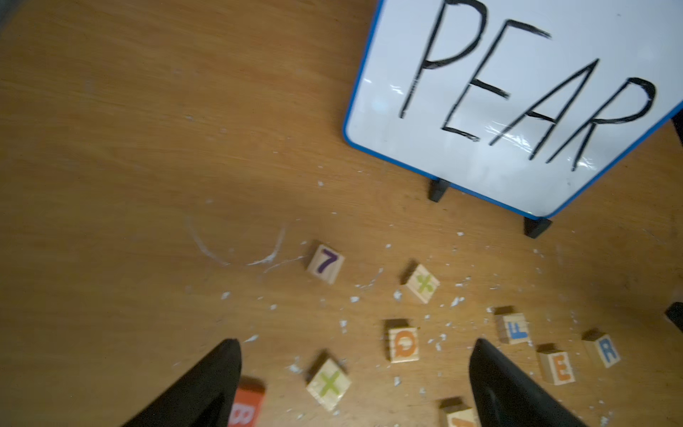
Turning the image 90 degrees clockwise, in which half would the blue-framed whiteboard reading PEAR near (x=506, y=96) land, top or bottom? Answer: Bottom
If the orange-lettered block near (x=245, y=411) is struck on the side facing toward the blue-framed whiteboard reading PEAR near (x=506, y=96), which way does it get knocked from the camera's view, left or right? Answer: Left
